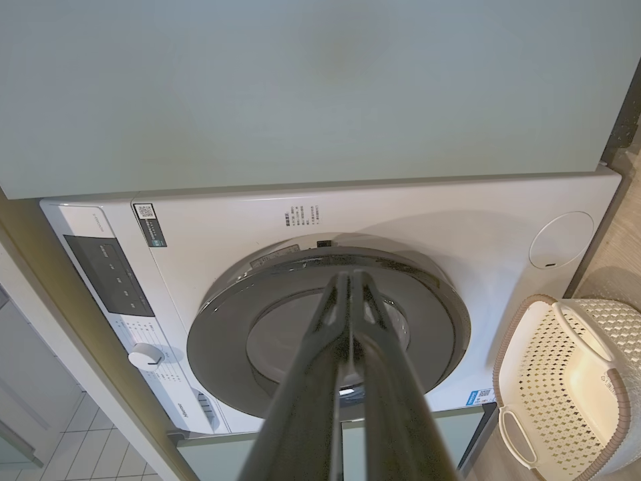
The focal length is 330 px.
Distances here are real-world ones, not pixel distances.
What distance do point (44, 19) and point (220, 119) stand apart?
0.564 feet

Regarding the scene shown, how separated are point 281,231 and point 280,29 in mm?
230

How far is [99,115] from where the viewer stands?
14.03 inches

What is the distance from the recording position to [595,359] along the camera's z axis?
349 millimetres

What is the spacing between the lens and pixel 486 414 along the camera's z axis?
80.0 centimetres

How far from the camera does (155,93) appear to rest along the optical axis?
1.140 ft

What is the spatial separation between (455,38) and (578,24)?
14.0 centimetres

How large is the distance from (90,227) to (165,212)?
10.2cm

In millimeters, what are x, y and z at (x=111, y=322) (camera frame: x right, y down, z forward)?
(-325, 128, 538)

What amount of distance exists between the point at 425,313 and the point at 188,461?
67.5 centimetres

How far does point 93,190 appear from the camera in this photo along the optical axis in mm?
401

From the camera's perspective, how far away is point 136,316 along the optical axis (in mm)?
526

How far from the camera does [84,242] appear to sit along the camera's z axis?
17.79 inches

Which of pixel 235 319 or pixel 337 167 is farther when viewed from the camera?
pixel 235 319

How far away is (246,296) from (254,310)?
3.3 cm

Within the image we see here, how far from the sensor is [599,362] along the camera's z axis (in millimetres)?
344

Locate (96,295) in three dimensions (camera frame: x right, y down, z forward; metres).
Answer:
(-0.329, 0.082, 0.509)

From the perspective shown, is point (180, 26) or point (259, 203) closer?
point (180, 26)

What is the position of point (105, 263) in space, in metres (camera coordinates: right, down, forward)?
(-0.290, 0.031, 0.468)

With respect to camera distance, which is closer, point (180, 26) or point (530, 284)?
point (180, 26)

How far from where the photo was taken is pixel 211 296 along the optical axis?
0.455m
